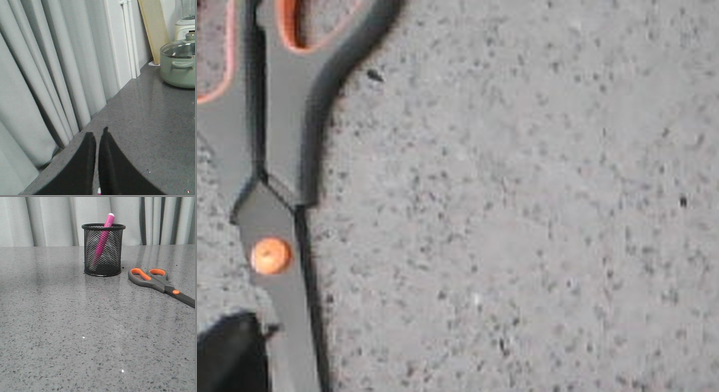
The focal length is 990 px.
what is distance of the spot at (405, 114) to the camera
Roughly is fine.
290 mm.
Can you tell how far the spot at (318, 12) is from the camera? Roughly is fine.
315 mm.
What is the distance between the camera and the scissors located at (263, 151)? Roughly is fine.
287 mm.
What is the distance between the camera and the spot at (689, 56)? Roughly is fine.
276 mm.
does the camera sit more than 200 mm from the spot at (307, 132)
Yes.
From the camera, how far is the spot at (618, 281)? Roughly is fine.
251 mm.
